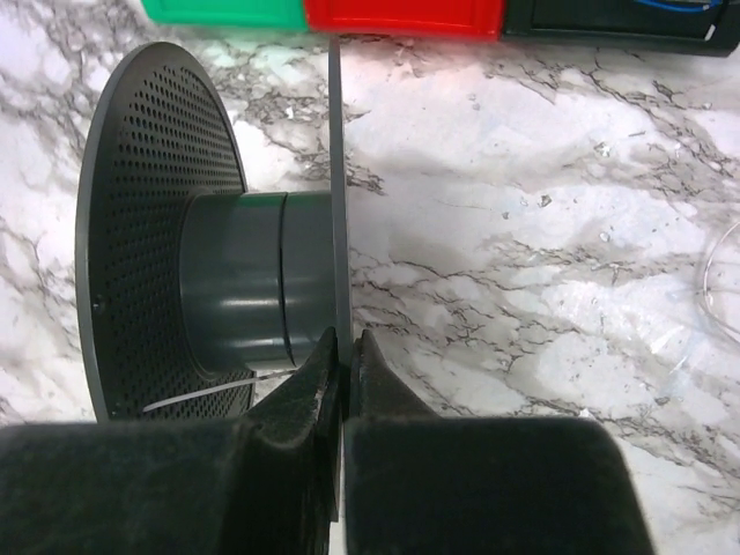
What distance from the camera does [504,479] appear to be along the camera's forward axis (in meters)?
0.031

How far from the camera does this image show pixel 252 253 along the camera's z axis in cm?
17.7

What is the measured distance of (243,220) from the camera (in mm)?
182

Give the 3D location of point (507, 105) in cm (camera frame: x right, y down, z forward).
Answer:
(8.5, -11.2, 28.8)

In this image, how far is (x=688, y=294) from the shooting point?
264 millimetres

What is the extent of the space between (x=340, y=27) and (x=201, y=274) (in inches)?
7.72

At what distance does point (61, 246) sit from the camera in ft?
1.216

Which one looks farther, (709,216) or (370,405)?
(709,216)

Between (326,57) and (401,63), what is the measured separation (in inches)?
2.14

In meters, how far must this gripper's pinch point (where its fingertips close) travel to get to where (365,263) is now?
0.163

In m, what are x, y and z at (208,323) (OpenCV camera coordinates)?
(-0.064, 0.017, 0.177)

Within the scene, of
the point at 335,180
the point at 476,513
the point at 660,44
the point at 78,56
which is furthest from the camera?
the point at 78,56

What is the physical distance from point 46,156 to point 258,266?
1.045ft

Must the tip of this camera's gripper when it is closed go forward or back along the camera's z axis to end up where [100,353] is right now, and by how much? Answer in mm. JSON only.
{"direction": "back", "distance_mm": 22}

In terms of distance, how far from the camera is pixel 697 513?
0.859 ft

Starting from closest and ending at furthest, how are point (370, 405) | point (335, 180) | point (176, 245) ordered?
1. point (370, 405)
2. point (335, 180)
3. point (176, 245)

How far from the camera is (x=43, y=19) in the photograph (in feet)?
1.235

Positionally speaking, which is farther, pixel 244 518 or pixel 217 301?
pixel 217 301

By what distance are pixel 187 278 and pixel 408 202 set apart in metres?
0.168

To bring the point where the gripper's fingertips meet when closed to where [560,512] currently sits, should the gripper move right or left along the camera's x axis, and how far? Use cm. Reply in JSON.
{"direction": "right", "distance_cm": 1.8}

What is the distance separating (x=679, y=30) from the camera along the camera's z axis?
23.3cm

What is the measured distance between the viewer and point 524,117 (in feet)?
0.938

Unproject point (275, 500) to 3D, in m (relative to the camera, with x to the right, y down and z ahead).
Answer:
(-0.011, 0.024, 0.049)

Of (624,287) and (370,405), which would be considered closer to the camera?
(370,405)

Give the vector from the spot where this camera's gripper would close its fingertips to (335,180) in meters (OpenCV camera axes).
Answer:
(-0.004, -0.046, -0.027)

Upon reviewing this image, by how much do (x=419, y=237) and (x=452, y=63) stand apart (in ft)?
0.384

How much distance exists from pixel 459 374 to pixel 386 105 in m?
0.186
